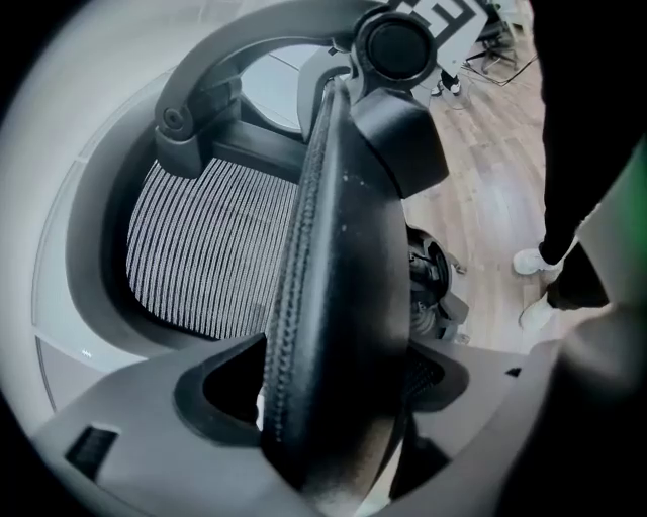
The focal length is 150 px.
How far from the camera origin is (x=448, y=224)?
791 millimetres

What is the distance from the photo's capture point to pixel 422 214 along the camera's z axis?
0.953 metres

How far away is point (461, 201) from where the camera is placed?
0.735 metres

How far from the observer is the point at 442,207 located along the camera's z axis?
0.838 m

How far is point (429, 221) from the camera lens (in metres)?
0.902

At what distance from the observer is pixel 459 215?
2.425 feet
